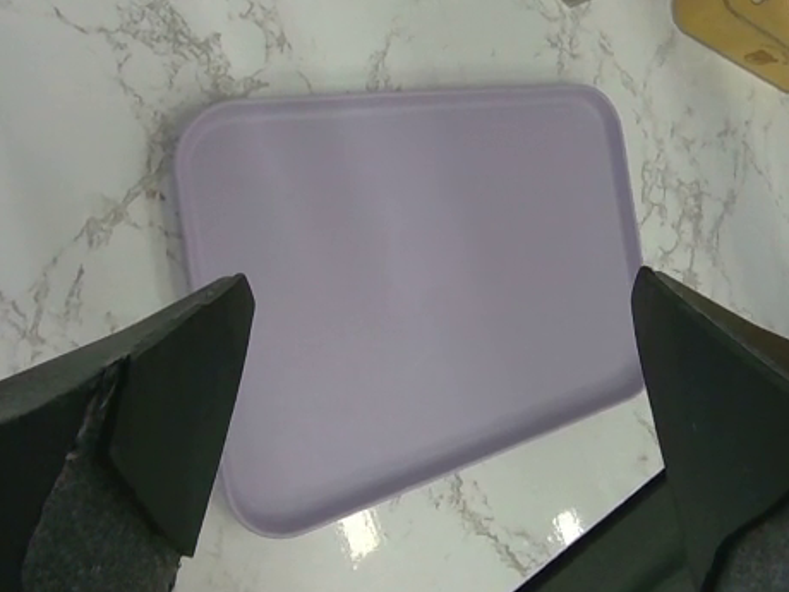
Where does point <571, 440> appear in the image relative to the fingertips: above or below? below
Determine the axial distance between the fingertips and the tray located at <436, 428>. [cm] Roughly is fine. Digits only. 7
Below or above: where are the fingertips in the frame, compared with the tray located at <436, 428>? above
